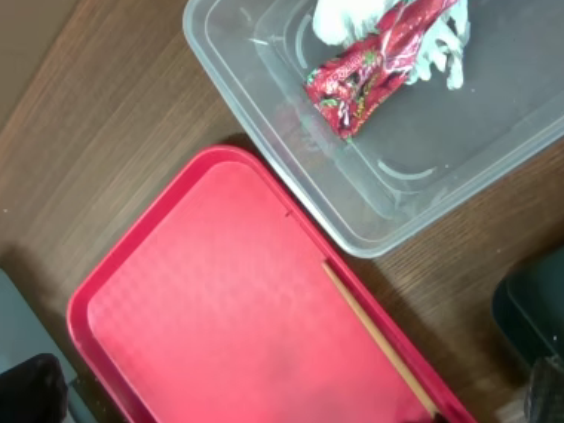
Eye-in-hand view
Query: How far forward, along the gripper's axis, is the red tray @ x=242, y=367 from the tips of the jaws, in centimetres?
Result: About 26.3 cm.
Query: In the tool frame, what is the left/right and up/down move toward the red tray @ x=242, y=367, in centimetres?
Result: Left: 5.0 cm, down: 24.7 cm.
